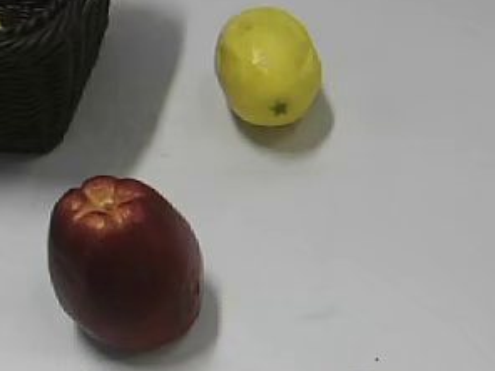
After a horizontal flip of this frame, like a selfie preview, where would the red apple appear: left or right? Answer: right
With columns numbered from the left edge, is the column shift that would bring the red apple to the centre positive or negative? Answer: positive
